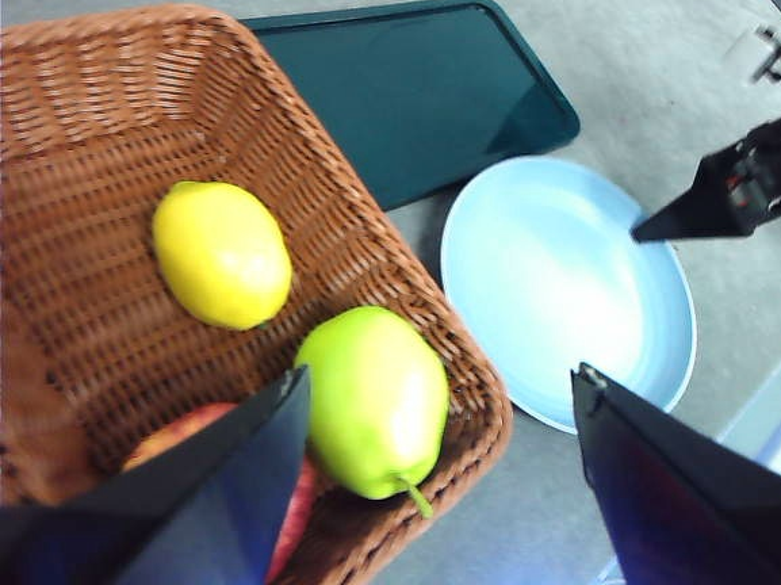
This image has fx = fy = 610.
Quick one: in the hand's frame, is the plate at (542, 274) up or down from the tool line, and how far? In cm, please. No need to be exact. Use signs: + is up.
-9
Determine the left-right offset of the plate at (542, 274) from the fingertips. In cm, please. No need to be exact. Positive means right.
+7
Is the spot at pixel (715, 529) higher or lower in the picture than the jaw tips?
Lower.
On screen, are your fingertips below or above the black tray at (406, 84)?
Below.
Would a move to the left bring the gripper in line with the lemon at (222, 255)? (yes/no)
Yes.
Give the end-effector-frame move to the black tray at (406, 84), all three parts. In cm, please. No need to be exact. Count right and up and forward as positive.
(-3, +3, +38)
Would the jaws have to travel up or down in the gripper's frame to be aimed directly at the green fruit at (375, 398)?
down
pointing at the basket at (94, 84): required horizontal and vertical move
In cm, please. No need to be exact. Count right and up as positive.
(-18, +4)
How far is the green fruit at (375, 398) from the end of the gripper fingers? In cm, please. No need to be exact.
14
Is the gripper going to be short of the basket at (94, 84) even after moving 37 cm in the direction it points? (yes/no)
No.
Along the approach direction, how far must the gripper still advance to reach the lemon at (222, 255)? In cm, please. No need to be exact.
16
